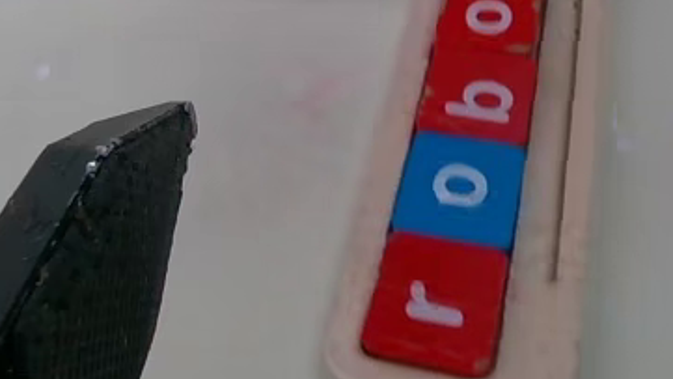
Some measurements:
Edge to edge, the blue block near x=459, y=187 spans 31 mm.
The distance between the lens and the blue block near x=459, y=187 is 193 mm.
